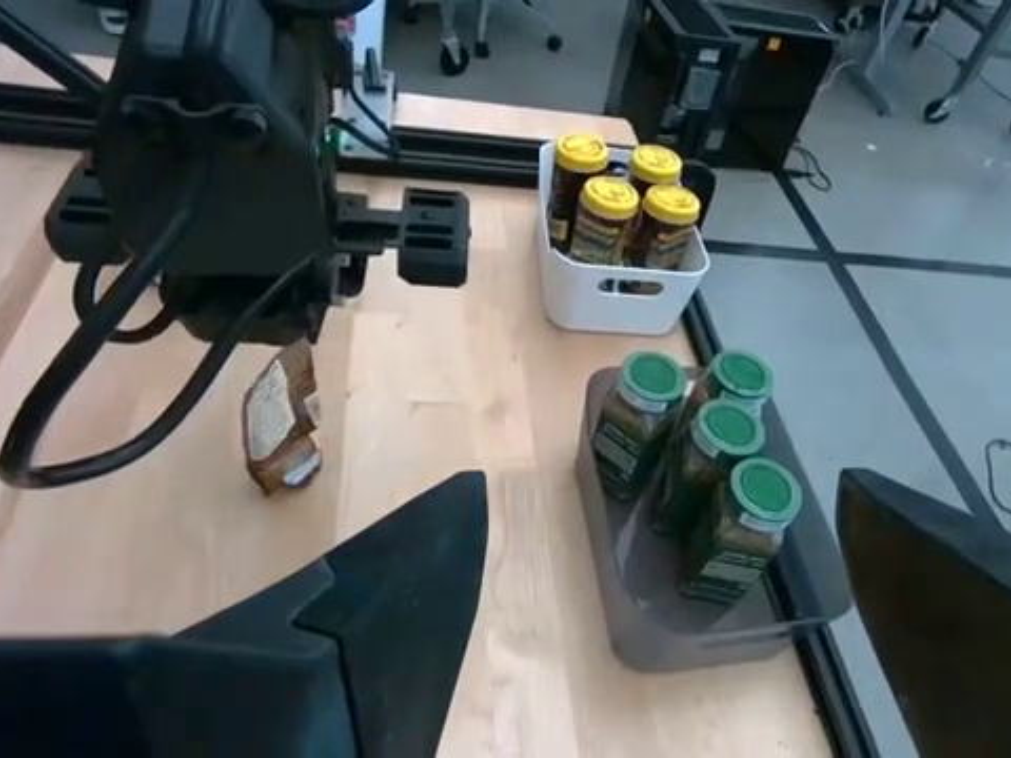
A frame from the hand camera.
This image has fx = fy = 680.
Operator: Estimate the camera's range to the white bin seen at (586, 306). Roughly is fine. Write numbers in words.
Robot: five hundred ninety-six millimetres
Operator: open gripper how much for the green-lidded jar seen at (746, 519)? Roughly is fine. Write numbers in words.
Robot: forty-nine millimetres
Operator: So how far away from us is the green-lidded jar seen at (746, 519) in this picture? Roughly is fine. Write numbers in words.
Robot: three hundred ninety-three millimetres
